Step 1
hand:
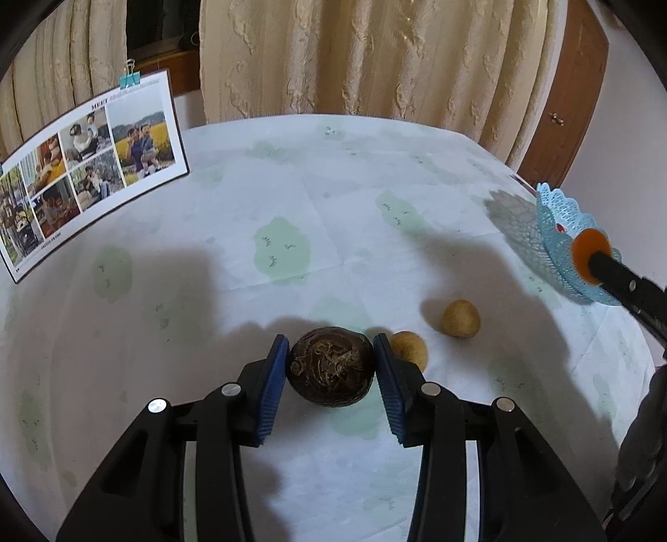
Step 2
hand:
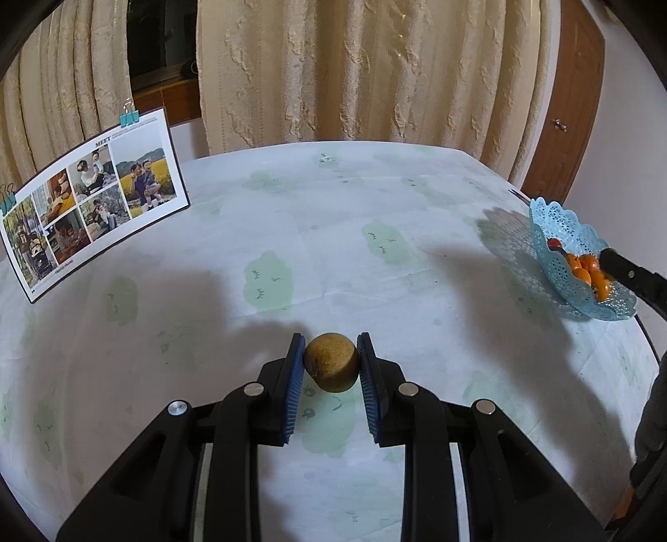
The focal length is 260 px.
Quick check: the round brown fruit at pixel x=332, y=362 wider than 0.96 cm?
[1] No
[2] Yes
[2]
